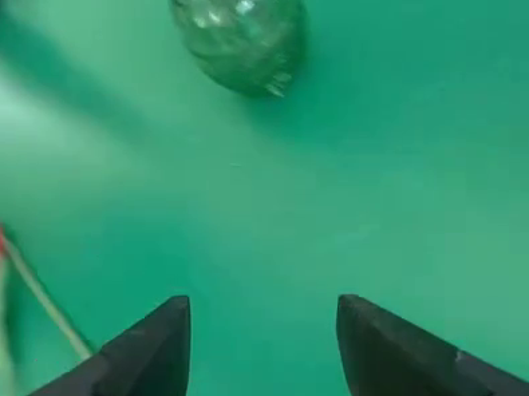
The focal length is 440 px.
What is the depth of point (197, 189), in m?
0.303
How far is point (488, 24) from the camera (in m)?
0.237
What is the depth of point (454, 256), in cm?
21.4
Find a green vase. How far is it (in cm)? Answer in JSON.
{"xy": [244, 31], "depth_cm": 23.9}
